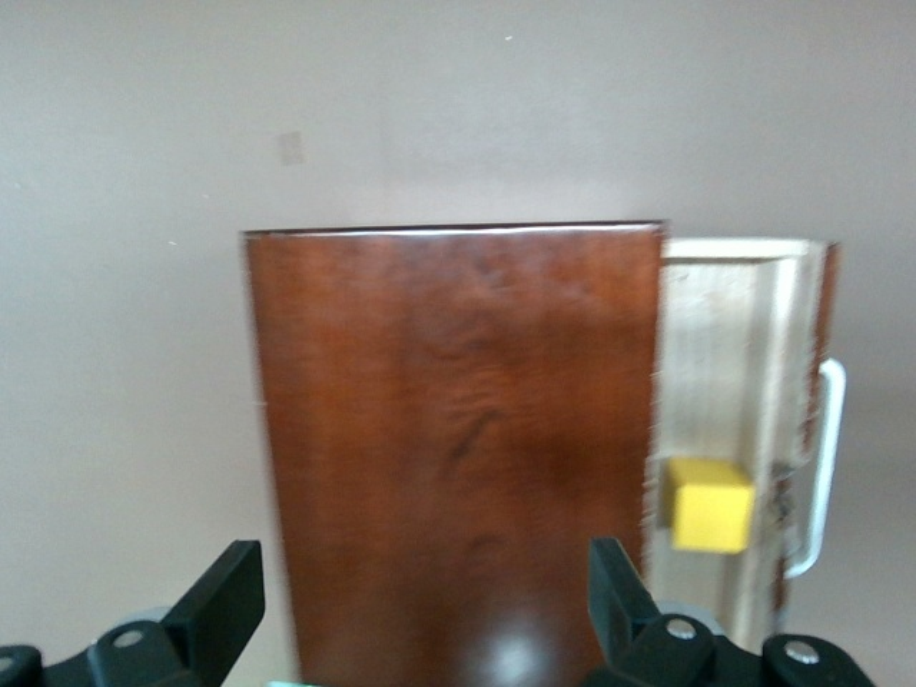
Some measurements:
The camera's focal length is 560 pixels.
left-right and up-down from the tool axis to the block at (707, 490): Right by 18.6 cm and down by 5.9 cm
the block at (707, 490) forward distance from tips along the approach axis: 22.9 cm
